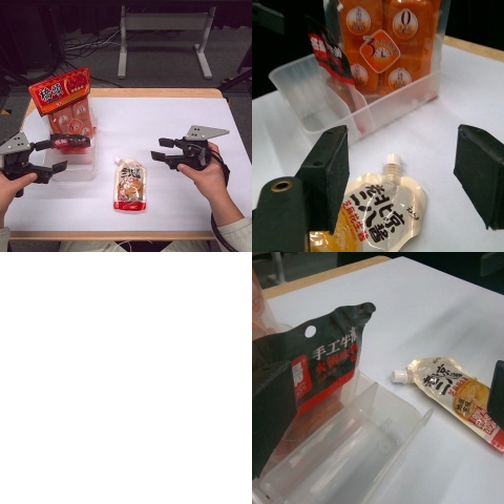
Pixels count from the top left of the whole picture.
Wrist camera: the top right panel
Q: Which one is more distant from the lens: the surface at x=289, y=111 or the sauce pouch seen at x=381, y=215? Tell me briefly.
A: The surface at x=289, y=111 is further.
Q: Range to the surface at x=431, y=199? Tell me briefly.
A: Roughly 0.235 meters from the viewpoint.
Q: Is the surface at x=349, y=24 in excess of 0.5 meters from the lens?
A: No
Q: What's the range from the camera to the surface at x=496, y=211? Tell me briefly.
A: 0.072 meters.
